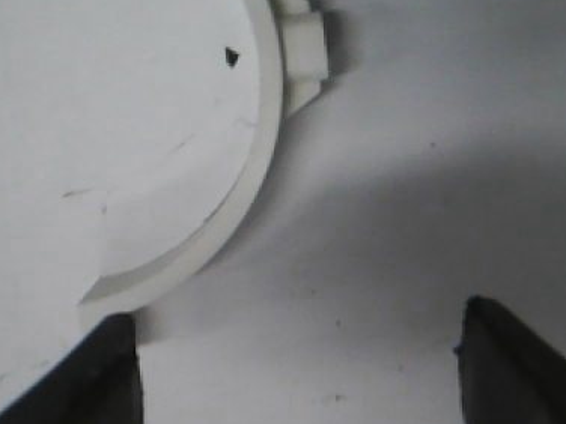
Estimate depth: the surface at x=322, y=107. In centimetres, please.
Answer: 20.9 centimetres
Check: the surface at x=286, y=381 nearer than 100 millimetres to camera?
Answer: Nope
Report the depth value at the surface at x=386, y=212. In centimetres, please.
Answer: 21.4 centimetres
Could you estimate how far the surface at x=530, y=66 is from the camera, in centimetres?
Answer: 20.7 centimetres
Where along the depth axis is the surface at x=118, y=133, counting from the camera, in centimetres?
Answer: 21.0 centimetres
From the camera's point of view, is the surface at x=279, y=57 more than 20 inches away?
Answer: Nope
